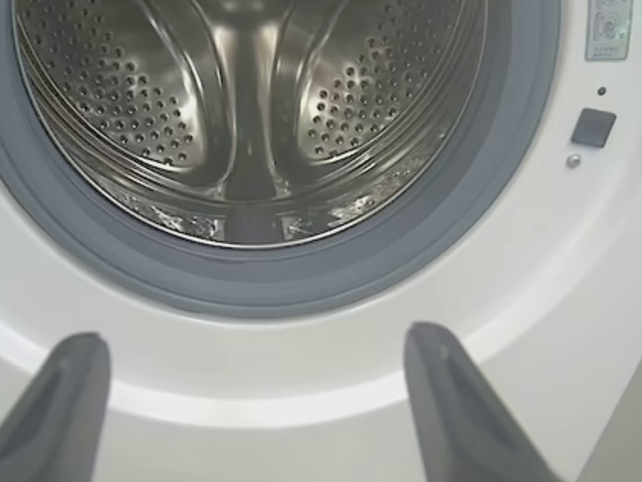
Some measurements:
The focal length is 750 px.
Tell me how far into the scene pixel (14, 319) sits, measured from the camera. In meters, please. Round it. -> 0.44
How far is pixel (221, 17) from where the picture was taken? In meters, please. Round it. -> 0.66
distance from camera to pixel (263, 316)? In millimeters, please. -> 477
